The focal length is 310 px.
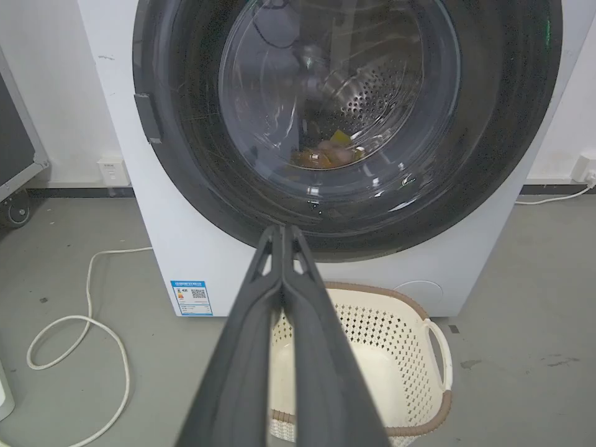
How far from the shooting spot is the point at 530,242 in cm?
90.6

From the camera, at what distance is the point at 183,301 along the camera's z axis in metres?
0.62

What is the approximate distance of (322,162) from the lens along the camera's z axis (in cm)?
48.5

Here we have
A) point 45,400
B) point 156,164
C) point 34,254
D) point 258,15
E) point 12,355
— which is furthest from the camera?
point 34,254

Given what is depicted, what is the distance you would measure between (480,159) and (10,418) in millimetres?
891

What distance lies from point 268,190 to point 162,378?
1.400ft

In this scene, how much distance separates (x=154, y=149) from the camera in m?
0.40

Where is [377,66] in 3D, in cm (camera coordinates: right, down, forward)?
(10.6, -21.1, 40.3)

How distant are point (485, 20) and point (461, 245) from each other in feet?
1.15

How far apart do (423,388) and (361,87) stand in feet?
1.53

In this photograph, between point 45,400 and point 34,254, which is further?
point 34,254

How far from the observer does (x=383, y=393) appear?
0.56 metres

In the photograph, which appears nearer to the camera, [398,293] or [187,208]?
[187,208]

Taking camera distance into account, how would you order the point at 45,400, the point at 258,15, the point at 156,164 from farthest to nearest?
the point at 45,400
the point at 156,164
the point at 258,15

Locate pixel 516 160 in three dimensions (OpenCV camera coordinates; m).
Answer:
(0.283, -0.082, 0.392)

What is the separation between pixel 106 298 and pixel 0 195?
51.0 cm

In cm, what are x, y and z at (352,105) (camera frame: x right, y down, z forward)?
(7.9, -17.1, 43.7)

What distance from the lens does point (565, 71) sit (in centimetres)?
36.9

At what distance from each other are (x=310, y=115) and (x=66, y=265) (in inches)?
32.77

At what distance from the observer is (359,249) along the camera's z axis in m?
0.48

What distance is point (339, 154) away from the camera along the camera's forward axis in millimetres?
478

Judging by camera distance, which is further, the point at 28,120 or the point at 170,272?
the point at 28,120

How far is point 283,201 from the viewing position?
47.4 centimetres
